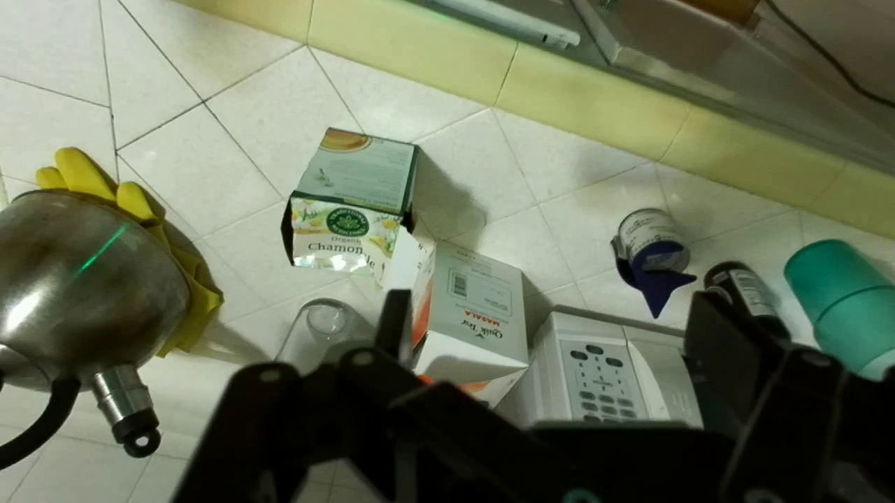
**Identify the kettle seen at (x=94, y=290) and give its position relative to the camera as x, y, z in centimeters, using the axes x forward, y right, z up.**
44.4, -30.8, -3.2

